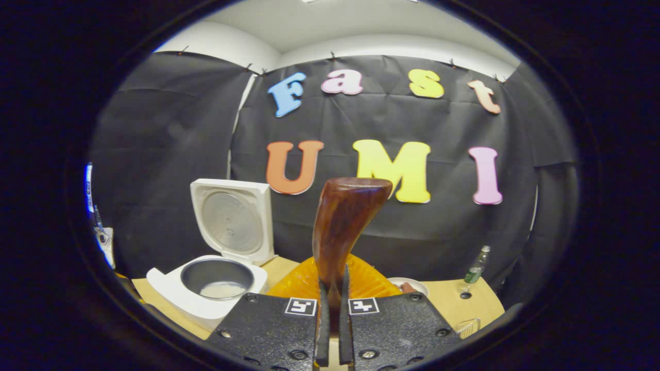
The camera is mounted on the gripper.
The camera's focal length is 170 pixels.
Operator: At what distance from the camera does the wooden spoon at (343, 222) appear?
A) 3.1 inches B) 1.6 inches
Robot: A
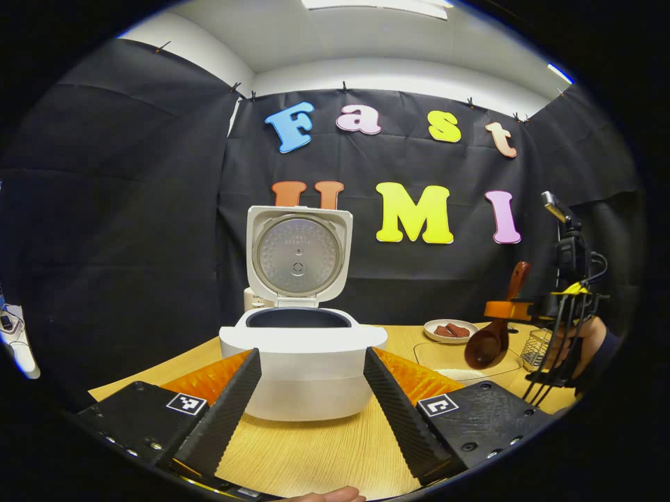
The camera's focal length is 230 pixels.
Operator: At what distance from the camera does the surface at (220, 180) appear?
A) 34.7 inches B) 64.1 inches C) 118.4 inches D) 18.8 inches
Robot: A
